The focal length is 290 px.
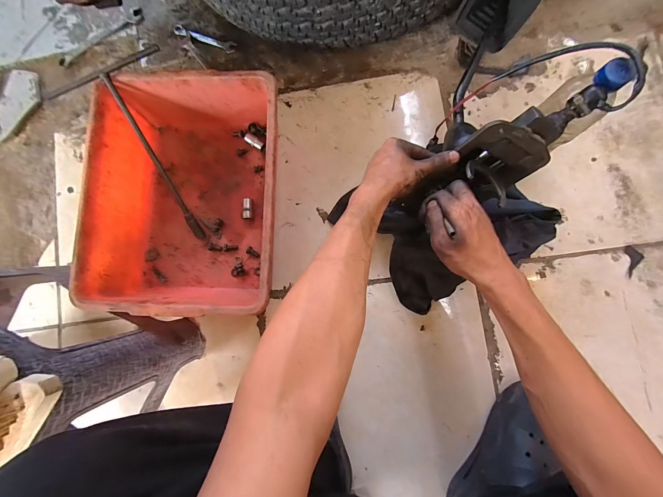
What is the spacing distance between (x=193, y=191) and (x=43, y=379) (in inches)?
15.35

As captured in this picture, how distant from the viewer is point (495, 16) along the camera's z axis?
21.45 inches

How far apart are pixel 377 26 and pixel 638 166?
53.1 centimetres

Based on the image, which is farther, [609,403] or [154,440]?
[609,403]

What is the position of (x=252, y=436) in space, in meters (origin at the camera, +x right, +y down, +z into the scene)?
(-0.047, 0.111, 0.172)

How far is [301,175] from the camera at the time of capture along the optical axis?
577mm

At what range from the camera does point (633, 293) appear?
0.505 meters

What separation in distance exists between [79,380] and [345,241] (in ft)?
1.110

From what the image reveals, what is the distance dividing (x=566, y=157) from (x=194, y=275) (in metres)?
0.732

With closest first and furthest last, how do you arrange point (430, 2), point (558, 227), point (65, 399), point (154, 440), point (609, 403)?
point (154, 440)
point (609, 403)
point (65, 399)
point (430, 2)
point (558, 227)

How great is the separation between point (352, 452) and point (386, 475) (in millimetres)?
69

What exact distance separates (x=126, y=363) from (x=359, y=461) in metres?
0.412

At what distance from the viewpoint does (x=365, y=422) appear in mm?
527

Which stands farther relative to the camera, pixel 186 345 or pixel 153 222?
pixel 153 222

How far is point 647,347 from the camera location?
498mm

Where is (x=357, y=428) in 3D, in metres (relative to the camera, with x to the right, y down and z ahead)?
(0.047, 0.325, 0.527)

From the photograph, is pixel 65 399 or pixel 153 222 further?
pixel 153 222

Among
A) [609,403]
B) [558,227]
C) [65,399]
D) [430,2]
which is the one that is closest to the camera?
[609,403]

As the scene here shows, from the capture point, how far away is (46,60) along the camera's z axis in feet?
2.040

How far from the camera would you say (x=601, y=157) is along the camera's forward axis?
53.0cm

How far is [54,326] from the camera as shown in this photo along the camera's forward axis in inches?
22.87

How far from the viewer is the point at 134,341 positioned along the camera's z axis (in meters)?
0.421

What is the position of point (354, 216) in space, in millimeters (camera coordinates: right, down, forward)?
(24, -33, 303)
